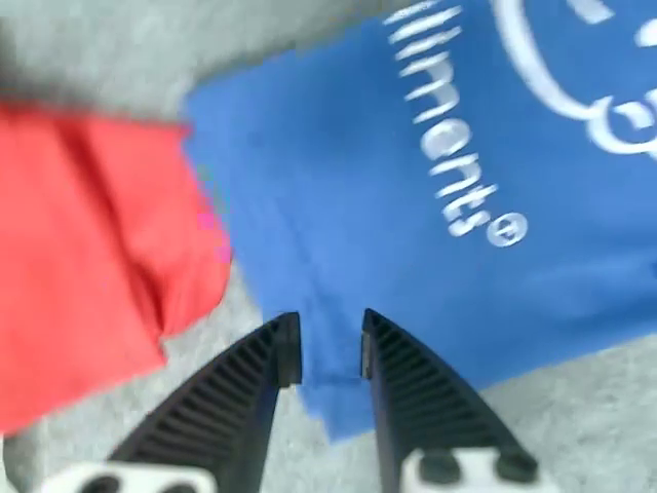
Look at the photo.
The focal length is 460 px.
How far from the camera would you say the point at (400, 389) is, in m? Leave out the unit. 0.098
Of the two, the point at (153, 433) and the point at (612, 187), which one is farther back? point at (612, 187)
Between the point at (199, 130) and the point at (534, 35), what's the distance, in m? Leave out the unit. 0.126
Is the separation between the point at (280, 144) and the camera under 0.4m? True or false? True.
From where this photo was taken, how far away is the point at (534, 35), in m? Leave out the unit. 0.164
